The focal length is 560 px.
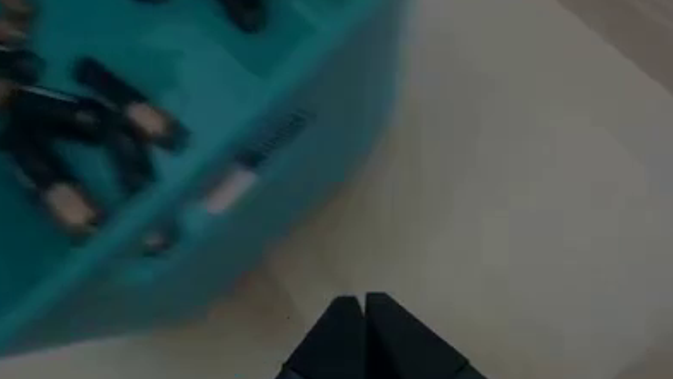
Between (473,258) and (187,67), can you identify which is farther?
(187,67)

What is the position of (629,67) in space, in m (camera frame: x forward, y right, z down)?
(0.156, 0.077, -0.032)

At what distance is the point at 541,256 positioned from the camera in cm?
14.6

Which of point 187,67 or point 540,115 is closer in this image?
point 540,115

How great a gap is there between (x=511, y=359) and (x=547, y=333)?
0.035ft

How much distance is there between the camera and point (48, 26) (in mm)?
198

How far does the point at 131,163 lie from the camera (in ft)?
0.56

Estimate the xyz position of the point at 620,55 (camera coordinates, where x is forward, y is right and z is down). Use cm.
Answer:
(15.7, 7.6, -3.6)

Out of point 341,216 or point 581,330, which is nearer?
point 581,330

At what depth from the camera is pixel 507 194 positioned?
152mm

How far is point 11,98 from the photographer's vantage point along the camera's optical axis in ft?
0.61

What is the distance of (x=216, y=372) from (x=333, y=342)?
85mm

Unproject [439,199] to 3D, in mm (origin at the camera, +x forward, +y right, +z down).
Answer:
(155, 28, 3)

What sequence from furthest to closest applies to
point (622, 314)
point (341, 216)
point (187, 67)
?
point (187, 67)
point (341, 216)
point (622, 314)

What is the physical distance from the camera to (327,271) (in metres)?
0.16

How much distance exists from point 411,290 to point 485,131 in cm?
4.8

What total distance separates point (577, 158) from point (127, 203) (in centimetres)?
13.1

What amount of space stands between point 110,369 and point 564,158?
0.14 meters

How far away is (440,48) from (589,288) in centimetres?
7.8

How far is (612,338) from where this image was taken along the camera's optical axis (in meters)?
0.14

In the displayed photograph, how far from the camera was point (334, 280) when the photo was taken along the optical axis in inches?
6.08

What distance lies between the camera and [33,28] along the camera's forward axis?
0.20m

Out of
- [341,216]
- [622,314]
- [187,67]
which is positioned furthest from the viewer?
[187,67]
